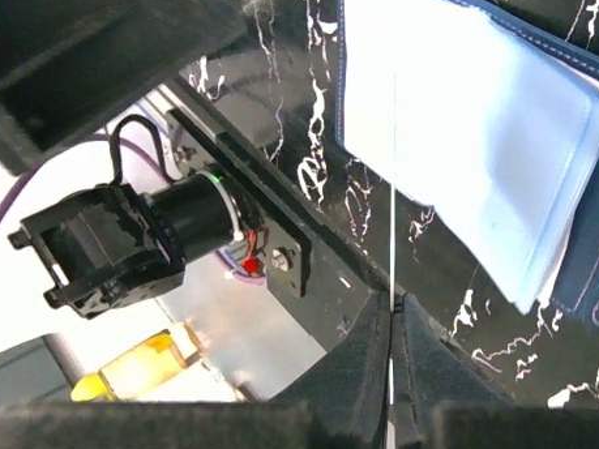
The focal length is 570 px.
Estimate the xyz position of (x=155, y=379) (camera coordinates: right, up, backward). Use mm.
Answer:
(-209, -232, -893)

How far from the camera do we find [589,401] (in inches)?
9.38

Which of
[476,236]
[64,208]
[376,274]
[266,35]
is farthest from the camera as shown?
[64,208]

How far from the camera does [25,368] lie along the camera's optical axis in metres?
2.544

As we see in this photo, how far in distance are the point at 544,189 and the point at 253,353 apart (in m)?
0.528

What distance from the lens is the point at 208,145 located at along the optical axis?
484mm

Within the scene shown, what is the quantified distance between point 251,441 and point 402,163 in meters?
0.239

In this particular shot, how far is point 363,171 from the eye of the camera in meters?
0.311

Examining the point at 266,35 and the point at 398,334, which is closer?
the point at 398,334

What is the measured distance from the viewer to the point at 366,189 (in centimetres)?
31.7

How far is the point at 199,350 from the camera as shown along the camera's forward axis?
922 mm

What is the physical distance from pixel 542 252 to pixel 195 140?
0.354 metres

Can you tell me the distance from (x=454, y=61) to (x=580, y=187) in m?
0.070

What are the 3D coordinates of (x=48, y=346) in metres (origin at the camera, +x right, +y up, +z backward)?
(-1.038, -0.518, -2.597)

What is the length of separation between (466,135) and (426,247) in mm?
89

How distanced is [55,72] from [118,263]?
25.1 centimetres

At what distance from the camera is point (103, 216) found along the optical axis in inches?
16.48

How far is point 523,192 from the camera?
19.5 cm

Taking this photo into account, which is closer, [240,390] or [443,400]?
[443,400]

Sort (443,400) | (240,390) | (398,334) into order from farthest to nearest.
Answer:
1. (240,390)
2. (398,334)
3. (443,400)

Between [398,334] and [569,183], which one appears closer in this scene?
[398,334]

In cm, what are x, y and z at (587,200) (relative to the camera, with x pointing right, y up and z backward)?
(10.2, 0.9, -18.7)

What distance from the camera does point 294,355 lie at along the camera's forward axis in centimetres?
55.3
